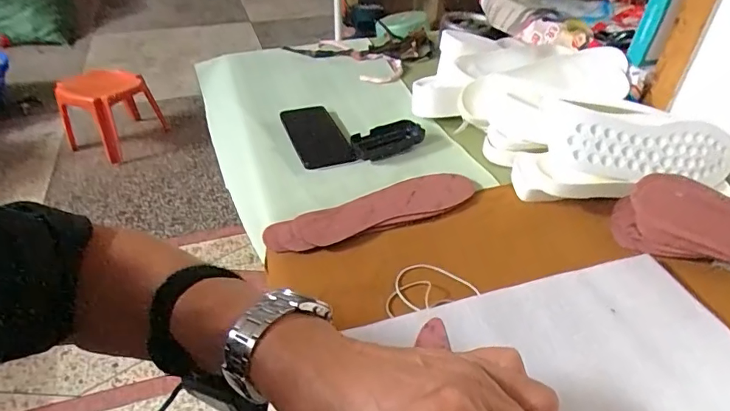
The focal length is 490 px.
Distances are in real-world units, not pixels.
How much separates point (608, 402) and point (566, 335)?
0.220 feet

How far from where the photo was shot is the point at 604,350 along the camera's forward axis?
0.442m

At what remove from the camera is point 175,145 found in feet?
6.806

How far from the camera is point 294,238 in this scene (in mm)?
566

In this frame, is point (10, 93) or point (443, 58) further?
point (10, 93)

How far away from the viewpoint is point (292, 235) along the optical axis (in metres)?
0.570

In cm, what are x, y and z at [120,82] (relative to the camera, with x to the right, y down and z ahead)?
(-88.3, -44.4, 176.3)

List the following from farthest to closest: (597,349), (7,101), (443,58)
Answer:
1. (7,101)
2. (443,58)
3. (597,349)

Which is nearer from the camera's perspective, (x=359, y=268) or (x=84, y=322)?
(x=84, y=322)

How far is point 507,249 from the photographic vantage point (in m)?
0.572

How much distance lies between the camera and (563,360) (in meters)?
0.436

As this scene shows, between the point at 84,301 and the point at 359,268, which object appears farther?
the point at 359,268

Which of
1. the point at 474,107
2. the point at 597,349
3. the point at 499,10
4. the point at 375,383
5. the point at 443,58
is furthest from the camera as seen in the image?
the point at 499,10

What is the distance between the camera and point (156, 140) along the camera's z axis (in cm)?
208.3

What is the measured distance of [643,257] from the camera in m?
0.526

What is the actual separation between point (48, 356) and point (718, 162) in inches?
57.54

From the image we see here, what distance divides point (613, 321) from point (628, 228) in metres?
0.129

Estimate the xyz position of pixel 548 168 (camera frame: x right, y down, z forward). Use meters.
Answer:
(0.224, -0.045, 0.593)

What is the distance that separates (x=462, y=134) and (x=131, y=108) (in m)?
1.900

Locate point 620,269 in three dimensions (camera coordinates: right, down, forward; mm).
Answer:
(271, 68, 513)

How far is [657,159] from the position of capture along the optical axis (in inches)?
23.25

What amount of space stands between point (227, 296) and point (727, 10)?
701 mm

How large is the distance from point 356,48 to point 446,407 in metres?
0.894
